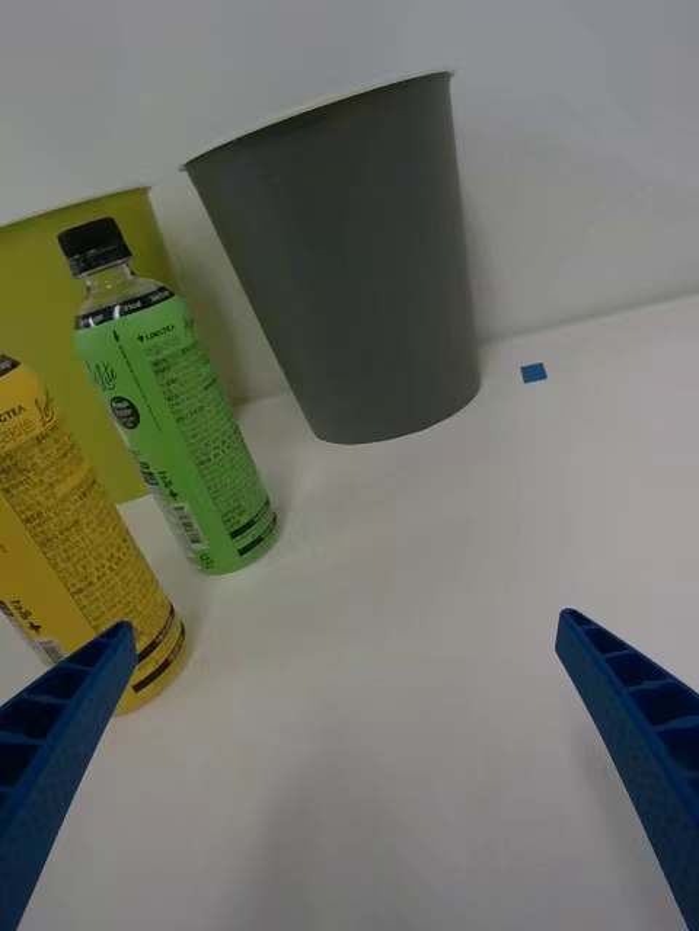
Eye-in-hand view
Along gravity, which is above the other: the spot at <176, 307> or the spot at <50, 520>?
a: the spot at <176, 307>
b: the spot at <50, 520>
a: the spot at <176, 307>
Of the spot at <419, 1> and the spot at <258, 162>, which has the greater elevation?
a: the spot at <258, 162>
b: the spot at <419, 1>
b: the spot at <419, 1>
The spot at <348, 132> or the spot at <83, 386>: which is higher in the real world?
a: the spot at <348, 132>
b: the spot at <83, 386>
a: the spot at <348, 132>
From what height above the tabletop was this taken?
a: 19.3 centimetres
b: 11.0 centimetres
a: 19.3 centimetres
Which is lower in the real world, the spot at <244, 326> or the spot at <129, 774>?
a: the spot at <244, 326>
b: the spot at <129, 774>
b: the spot at <129, 774>
